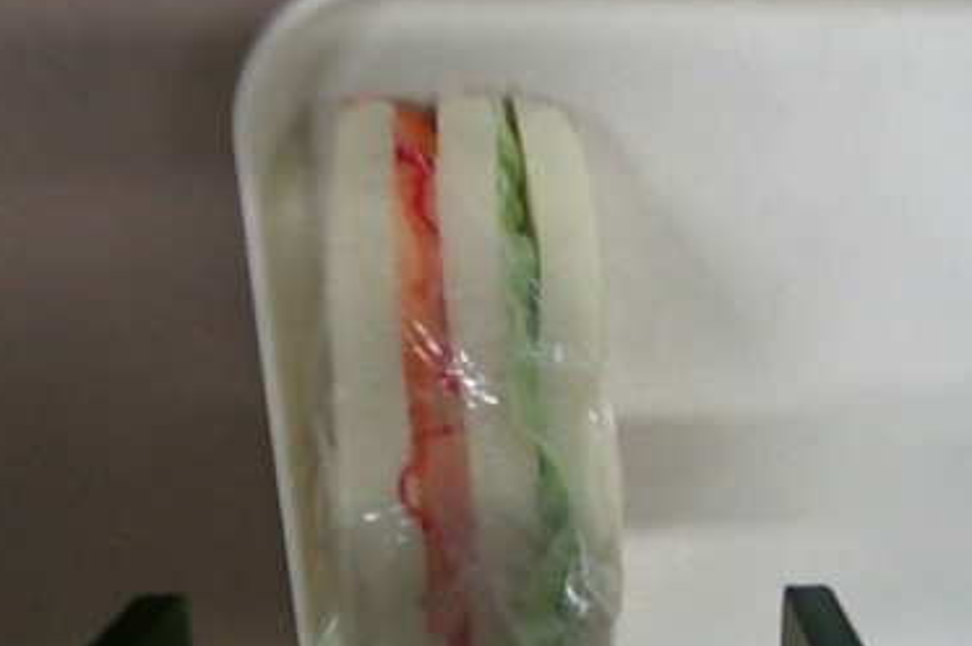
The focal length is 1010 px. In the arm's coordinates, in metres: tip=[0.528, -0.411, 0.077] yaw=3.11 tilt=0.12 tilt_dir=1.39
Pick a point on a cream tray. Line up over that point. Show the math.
Cream tray: pixel (949, 209)
Going straight down, the gripper lands at: (546, 567)
Error right in the picture ≈ 0.085 m
Error up in the picture ≈ 0.047 m
Picture right, in the arm's axes = (cos(yaw), sin(yaw)) = (cos(3.11), sin(3.11)) = (-1.000, 0.032)
Picture up, in the arm's axes = (-sin(yaw), cos(yaw)) = (-0.032, -1.000)
Move = error right · picture right + error up · picture up = 0.085 · (-1.000, 0.032) + 0.047 · (-0.032, -1.000) = (-0.087, -0.044) m
Goal = tip + move = (0.528, -0.411) + (-0.087, -0.044) = (0.441, -0.455) m
Length of the move = √((-0.087)² + (-0.044)²) = 0.097 m
Lined up before the move (within 0.02 m)? 0.097 ≥ 0.02, so no
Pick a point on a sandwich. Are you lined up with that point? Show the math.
Sandwich: pixel (465, 415)
Going straight down, the gripper lands at: (546, 567)
Error right in the picture ≈ -0.014 m
Error up in the picture ≈ 0.025 m
Picture right, in the arm's axes = (cos(yaw), sin(yaw)) = (cos(3.11), sin(3.11)) = (-1.000, 0.032)
Picture up, in the arm's axes = (-sin(yaw), cos(yaw)) = (-0.032, -1.000)
Move = error right · picture right + error up · picture up = -0.014 · (-1.000, 0.032) + 0.025 · (-0.032, -1.000) = (0.013, -0.025) m
Goal = tip + move = (0.528, -0.411) + (0.013, -0.025) = (0.541, -0.436) m
Length of the move = √(0.013² + (-0.025)²) = 0.028 m
Lined up (within 0.02 m)? 0.028 ≥ 0.02, so no
